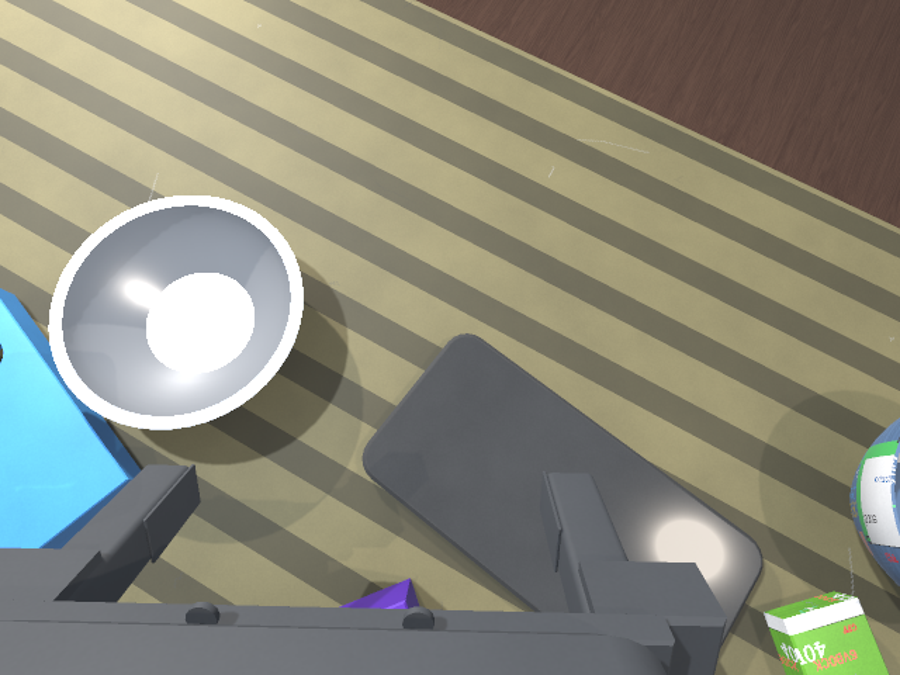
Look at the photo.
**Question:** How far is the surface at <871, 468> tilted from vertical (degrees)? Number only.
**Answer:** 19

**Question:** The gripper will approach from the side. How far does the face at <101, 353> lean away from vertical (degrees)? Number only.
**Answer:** 45

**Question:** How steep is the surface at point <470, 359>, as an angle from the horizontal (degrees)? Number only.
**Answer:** 0

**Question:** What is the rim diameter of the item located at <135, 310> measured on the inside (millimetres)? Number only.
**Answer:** 89

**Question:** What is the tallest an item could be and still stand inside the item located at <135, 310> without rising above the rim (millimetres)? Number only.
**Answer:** 22

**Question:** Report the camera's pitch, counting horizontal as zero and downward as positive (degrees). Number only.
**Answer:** 74

